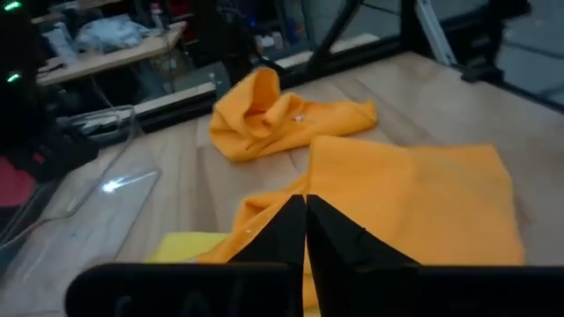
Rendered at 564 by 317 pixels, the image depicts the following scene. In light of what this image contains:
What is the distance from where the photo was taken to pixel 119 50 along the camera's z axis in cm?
180.6

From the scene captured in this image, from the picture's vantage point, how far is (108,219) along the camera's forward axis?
1.250ft

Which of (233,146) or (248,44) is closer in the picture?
(233,146)

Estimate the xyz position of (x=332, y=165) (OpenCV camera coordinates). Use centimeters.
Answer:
(4.9, 0.4, 28.9)

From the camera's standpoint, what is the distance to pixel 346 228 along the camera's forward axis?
0.246 ft

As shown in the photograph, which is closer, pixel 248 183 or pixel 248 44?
pixel 248 183

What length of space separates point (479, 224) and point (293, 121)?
0.887 feet

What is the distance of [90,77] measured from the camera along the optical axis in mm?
1804

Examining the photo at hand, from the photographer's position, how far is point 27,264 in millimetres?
345

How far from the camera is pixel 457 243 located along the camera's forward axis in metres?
0.212

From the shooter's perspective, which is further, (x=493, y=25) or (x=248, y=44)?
(x=493, y=25)

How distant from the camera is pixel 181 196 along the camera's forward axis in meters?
0.387

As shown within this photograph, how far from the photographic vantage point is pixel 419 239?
0.212 metres

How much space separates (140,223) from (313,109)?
0.295m

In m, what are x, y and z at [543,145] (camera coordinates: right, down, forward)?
(0.296, -0.017, 0.323)

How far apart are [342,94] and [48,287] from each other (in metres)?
0.496

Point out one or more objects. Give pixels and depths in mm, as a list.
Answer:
- orange towel (414,194): 234 mm

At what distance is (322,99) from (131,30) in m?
1.896
